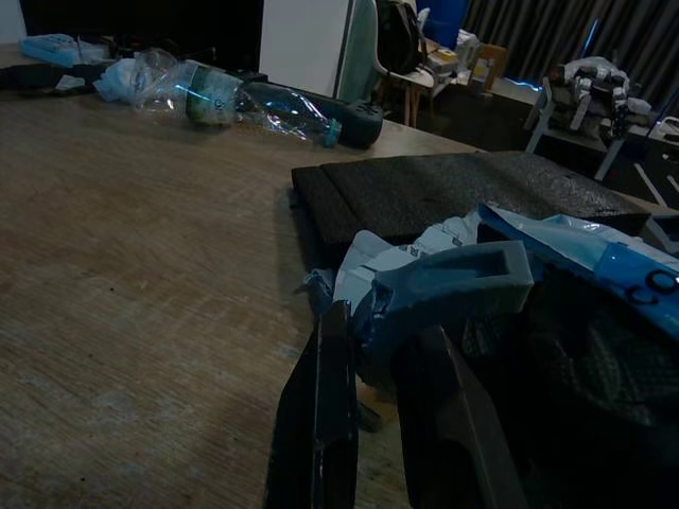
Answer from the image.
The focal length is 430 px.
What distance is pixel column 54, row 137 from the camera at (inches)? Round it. Approximately 14 inches
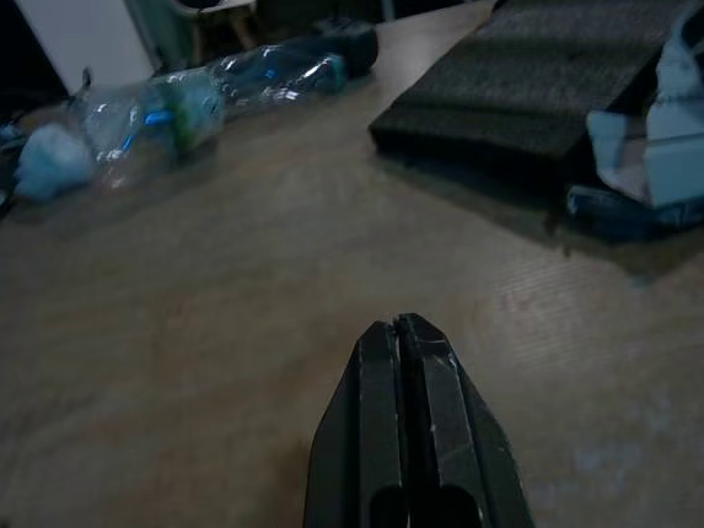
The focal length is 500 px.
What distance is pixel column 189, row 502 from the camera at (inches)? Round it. Approximately 6 inches
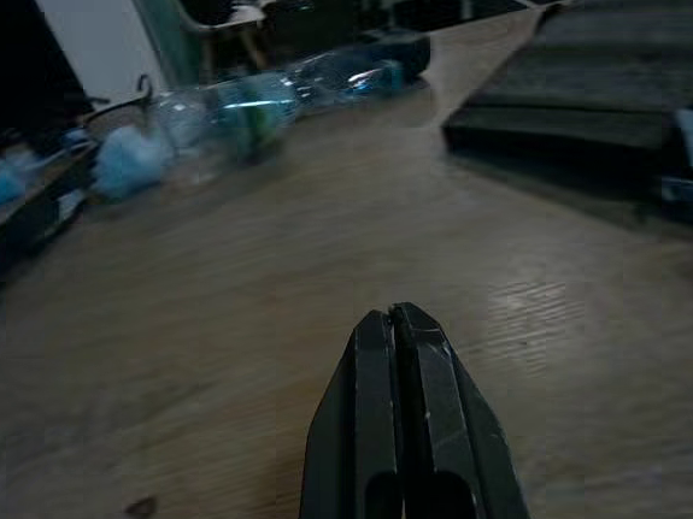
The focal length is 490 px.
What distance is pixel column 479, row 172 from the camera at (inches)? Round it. Approximately 11 inches
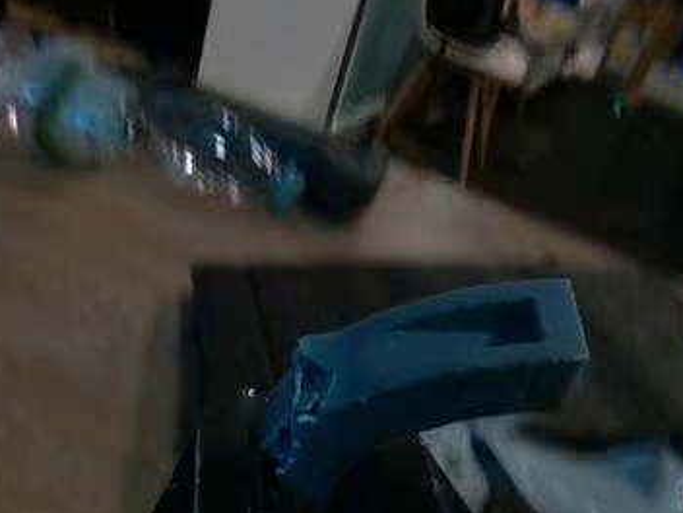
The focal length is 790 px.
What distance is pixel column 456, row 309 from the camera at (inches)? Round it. Approximately 3 inches
